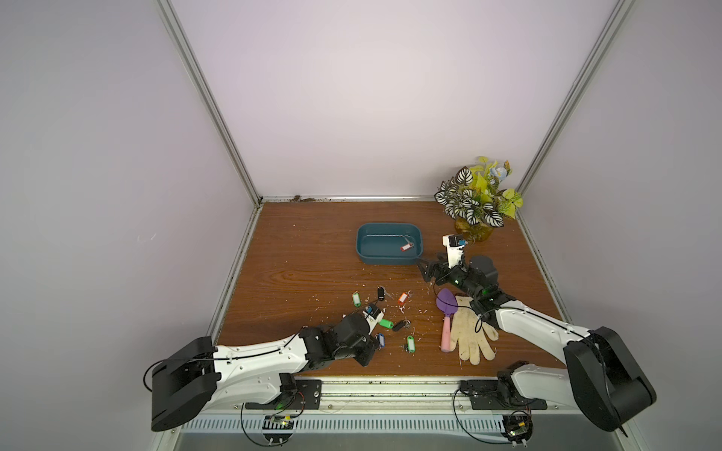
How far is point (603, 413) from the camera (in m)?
0.408
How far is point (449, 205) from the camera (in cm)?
96.2
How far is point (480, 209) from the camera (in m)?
0.913
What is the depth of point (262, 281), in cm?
99.4
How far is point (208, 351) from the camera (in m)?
0.459
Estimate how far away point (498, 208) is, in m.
0.919
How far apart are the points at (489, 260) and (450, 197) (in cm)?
32.7
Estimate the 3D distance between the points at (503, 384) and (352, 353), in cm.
37.4
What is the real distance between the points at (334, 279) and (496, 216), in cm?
59.1
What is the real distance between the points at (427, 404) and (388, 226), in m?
0.575
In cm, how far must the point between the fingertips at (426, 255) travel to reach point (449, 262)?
10.3
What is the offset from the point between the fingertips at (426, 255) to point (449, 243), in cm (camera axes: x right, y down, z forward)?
4.5, -4.6, -9.2
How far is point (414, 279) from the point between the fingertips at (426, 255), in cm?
17.0
